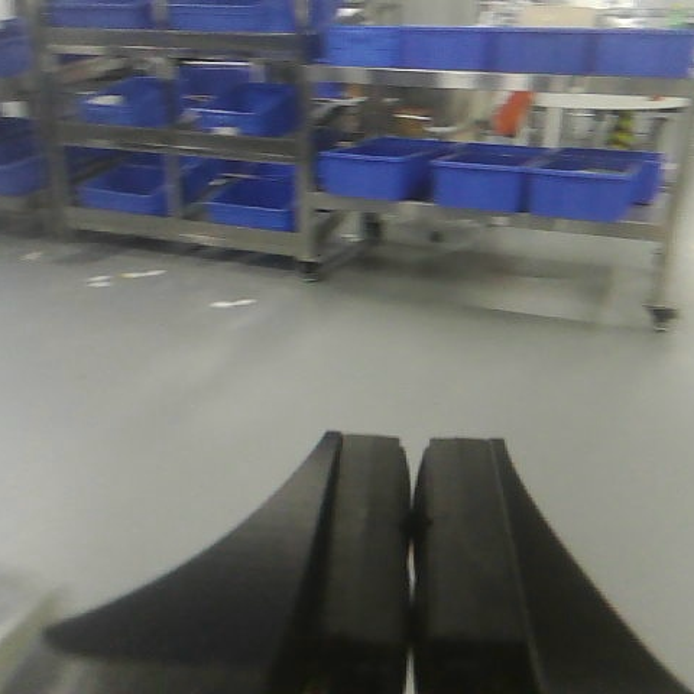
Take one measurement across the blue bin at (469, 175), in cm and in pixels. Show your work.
Physical size ≈ 33.4 cm
Opposite edges: (435, 172), (525, 180)
Size in pixels = √((525 − 435)² + (180 − 172)²) = 90 px
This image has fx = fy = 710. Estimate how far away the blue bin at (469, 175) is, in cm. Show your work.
Distance from the camera = focal length × physical size / size in pixels = 710 × 33.4 / 90 = 263.5 cm
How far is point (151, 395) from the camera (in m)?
2.074
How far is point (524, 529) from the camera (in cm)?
9.1
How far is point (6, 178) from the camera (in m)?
3.472
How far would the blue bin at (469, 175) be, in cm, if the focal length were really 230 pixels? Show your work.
Distance from the camera = focal length × physical size / size in pixels = 230 × 33.4 / 90 = 85.4 cm
